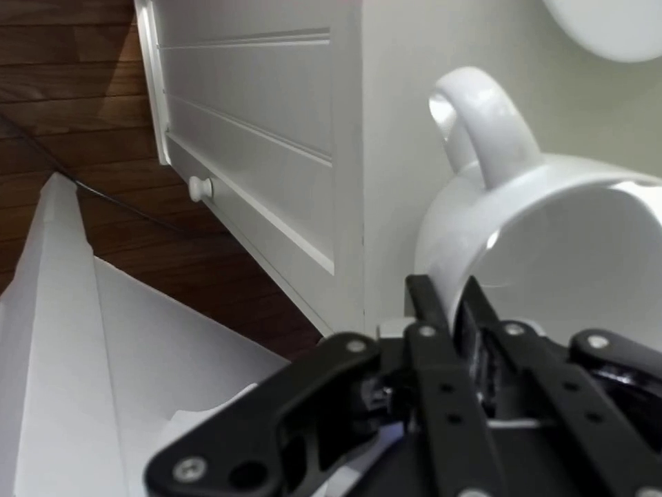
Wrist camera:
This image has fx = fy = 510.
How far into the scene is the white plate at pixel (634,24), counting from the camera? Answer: 25.3 centimeters.
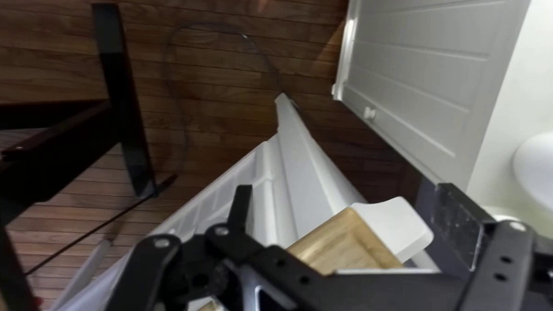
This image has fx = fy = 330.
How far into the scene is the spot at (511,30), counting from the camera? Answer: 36.2 centimeters.
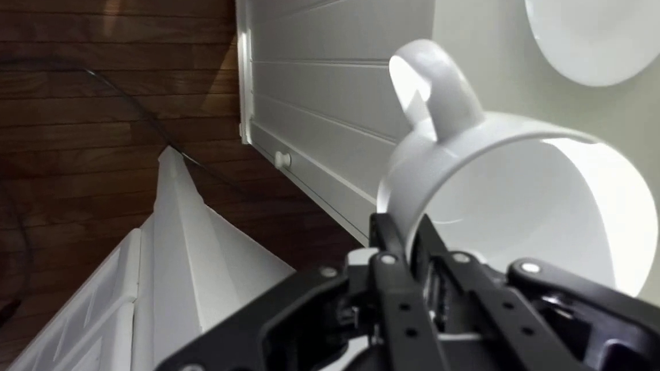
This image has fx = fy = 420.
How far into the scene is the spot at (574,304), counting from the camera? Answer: 10.7 centimeters.
